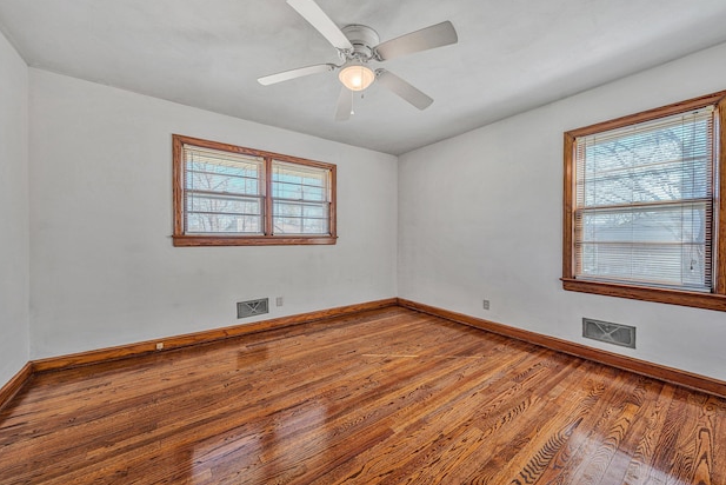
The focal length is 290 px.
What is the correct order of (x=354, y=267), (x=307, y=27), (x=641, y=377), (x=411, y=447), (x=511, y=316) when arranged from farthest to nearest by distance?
(x=354, y=267) > (x=511, y=316) > (x=641, y=377) > (x=307, y=27) > (x=411, y=447)

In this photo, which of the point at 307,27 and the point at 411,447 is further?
the point at 307,27

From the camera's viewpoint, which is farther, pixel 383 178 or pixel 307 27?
pixel 383 178

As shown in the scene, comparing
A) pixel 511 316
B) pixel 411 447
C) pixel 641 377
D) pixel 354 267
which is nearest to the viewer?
pixel 411 447

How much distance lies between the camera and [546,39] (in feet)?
6.86

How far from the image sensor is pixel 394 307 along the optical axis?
4843mm

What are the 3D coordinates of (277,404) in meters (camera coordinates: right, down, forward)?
(-0.60, 1.13, 2.02)

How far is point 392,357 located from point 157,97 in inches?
138

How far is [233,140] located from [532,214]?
139 inches

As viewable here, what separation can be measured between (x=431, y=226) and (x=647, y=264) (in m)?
2.40

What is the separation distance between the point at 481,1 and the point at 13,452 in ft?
12.1

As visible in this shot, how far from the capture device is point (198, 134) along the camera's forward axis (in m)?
3.19

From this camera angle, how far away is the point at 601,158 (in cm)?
281

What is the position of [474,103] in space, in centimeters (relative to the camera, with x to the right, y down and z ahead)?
(117, -147, 308)

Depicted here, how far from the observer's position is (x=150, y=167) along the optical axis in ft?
9.62

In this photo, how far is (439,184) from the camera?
430 centimetres

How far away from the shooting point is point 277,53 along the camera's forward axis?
223 centimetres

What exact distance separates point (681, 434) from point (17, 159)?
194 inches

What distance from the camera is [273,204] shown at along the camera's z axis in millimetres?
3761

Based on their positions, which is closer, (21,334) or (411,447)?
(411,447)

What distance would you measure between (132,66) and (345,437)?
3.24m

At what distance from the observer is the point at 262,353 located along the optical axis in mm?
2913

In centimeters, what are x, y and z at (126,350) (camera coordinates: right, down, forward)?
(-230, 104, 278)
